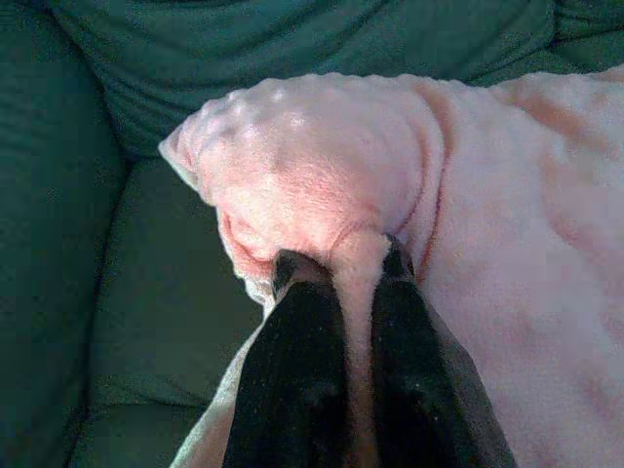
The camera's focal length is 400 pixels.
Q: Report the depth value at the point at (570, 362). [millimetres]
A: Approximately 88 mm.
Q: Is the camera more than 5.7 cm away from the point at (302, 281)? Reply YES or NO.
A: YES
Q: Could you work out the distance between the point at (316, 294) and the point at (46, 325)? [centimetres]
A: 31.9 cm
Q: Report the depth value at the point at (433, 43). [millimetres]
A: Its depth is about 398 mm.
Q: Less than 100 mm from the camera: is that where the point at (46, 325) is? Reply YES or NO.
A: NO
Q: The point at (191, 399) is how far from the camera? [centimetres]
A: Around 30.6 cm.
